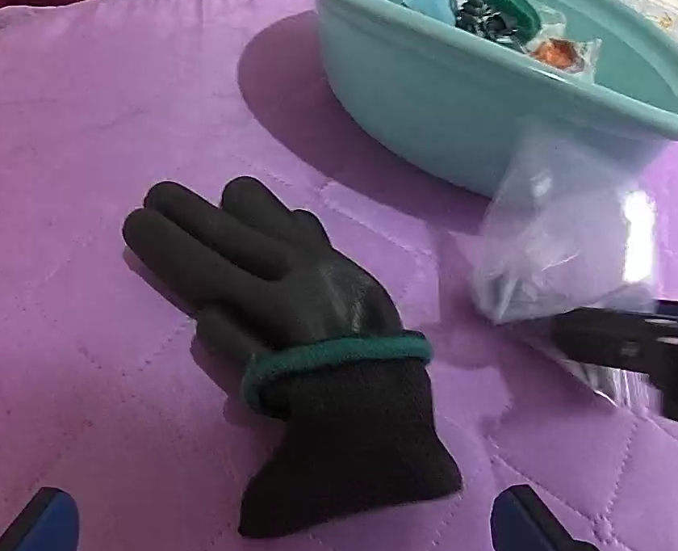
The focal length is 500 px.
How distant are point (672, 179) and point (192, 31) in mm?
368

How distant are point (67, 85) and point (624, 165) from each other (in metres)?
0.308

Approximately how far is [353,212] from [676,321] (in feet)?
0.476

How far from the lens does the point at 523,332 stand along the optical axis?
0.649 ft

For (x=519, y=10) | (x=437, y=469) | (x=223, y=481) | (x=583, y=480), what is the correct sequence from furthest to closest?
(x=519, y=10) → (x=583, y=480) → (x=223, y=481) → (x=437, y=469)

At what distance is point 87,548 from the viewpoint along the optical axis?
0.391 ft

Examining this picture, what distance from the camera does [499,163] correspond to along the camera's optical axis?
0.211m

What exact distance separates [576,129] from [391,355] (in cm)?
11.9

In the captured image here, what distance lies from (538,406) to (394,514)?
7.5 cm

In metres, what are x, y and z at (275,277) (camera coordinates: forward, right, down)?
(0.158, -0.020, 0.001)

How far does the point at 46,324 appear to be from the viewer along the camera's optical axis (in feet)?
0.535

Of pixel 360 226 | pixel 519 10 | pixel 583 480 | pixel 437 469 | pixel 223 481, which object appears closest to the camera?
pixel 437 469

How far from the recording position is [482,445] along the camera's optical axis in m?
0.166

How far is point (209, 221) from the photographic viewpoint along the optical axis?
0.573 feet

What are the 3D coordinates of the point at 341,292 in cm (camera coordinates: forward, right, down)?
(15.3, 0.1, 0.5)

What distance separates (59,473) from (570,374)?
0.655ft

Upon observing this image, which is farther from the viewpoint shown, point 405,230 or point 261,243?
point 405,230

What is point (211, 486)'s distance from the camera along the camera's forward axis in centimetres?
14.1

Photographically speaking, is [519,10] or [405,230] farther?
[519,10]

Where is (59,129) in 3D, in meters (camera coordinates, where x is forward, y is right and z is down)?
(0.234, -0.149, -0.086)

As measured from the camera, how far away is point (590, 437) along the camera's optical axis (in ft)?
0.574

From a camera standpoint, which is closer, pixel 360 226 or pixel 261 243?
pixel 261 243

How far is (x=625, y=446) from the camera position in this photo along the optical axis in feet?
0.572
